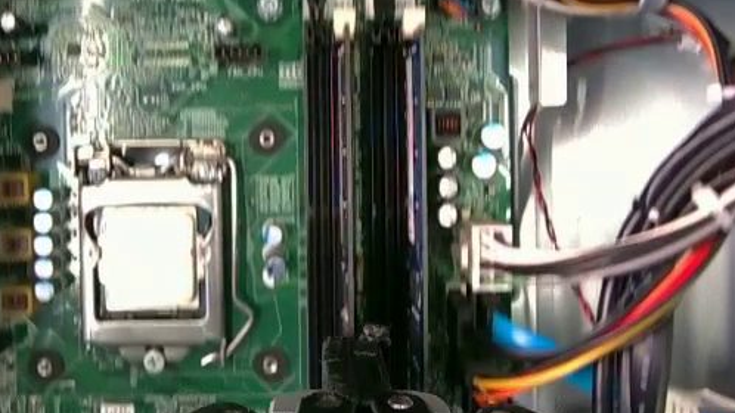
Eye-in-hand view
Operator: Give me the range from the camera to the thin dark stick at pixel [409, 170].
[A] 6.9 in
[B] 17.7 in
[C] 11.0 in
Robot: [A]
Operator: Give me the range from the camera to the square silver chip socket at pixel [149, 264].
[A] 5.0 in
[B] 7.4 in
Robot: [B]
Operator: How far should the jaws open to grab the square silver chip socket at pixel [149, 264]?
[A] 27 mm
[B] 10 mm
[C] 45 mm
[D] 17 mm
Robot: [C]
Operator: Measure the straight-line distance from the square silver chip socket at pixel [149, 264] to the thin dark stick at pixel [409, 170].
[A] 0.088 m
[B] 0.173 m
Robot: [A]
